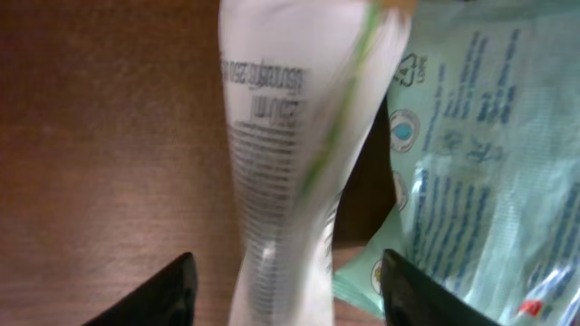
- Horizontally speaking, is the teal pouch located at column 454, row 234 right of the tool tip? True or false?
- True
